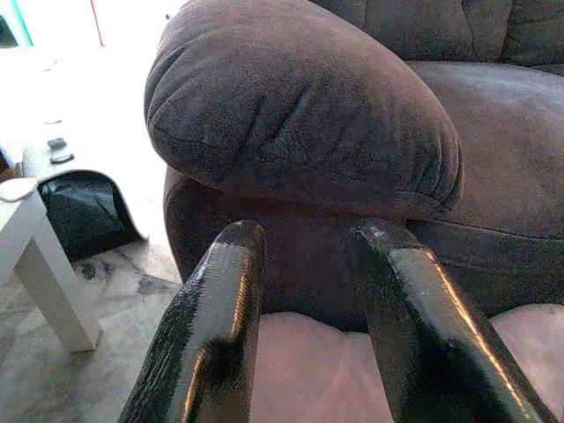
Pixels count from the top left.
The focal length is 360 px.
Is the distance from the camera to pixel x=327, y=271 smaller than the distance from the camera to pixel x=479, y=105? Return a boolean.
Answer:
true
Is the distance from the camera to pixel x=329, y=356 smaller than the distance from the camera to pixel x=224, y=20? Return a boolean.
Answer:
false
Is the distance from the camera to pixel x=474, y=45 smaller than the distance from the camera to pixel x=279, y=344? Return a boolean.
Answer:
false
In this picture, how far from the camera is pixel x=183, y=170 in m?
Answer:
0.239 meters
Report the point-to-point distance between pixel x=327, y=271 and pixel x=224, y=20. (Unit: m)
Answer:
0.242 meters
